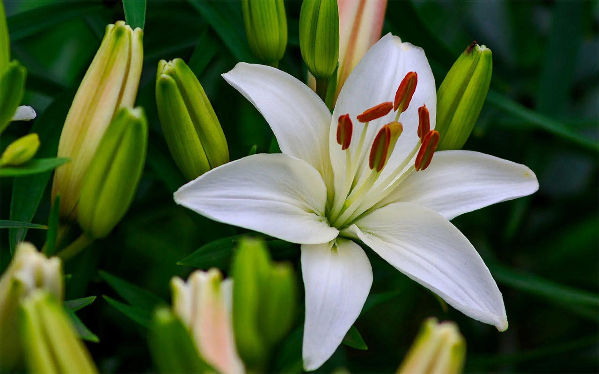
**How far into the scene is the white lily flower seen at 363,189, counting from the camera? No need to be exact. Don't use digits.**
Four hundred fifty-eight millimetres

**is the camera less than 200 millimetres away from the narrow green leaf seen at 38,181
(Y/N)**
N

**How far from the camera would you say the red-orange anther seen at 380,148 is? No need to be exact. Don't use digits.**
Four hundred forty-six millimetres

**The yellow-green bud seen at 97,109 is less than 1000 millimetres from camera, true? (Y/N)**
Y

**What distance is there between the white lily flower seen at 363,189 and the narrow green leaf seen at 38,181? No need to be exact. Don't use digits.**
One hundred fifty-nine millimetres

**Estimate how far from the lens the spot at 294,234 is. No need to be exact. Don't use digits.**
Four hundred twelve millimetres

